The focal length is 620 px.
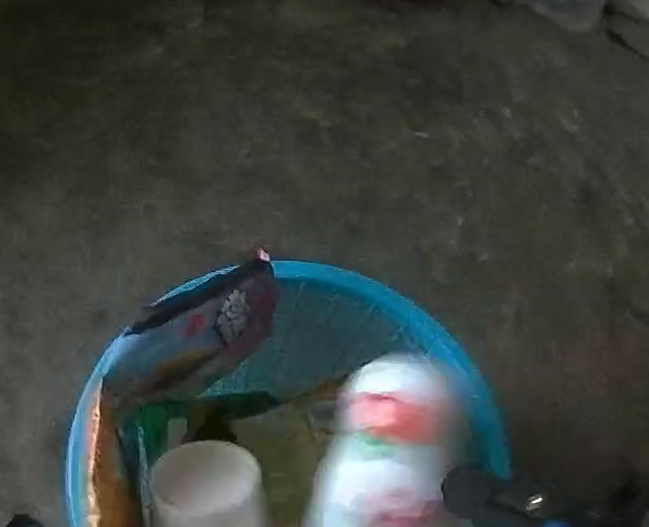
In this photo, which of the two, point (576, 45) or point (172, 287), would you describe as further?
point (576, 45)

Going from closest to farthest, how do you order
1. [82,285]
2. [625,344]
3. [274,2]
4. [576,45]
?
[82,285] → [625,344] → [274,2] → [576,45]

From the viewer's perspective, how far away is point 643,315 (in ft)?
2.323

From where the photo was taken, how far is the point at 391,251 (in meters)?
0.656

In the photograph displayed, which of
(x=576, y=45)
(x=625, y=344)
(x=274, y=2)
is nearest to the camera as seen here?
(x=625, y=344)

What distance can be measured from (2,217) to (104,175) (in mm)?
117

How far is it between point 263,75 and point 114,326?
1.232ft

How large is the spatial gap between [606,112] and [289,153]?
0.543 metres

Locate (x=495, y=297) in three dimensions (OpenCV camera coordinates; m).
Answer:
(0.187, 0.034, 0.661)

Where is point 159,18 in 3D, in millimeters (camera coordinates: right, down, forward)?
(-214, -336, 769)

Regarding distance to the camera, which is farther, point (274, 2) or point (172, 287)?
point (274, 2)

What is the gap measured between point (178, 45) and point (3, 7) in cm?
27.1

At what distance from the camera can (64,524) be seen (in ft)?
1.463

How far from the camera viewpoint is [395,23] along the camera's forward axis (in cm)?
86.7

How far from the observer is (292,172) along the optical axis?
2.228ft

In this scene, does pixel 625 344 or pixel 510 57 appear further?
pixel 510 57

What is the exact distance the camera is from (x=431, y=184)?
71.9 centimetres

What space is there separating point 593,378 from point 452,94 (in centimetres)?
41.4

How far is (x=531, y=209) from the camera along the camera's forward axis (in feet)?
2.436

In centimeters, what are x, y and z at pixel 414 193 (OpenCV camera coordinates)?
(10.3, -8.2, 70.5)

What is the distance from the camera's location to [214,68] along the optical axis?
0.736 m

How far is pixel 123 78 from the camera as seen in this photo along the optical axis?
0.699m

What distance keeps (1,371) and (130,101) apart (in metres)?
0.346
